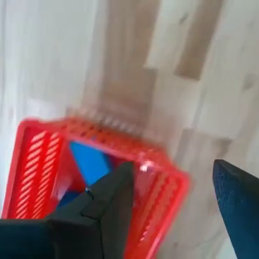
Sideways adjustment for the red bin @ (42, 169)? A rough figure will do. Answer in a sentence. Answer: The TCP must translate sideways to align with the red bin @ (42, 169), by 0.10 m left.
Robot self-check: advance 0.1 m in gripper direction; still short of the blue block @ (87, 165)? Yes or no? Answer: no
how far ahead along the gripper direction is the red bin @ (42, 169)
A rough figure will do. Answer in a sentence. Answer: The remaining forward travel before the fingers are even with the red bin @ (42, 169) is 0.07 m.
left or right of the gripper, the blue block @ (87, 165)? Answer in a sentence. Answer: For alignment with the blue block @ (87, 165), the direction of travel is left.
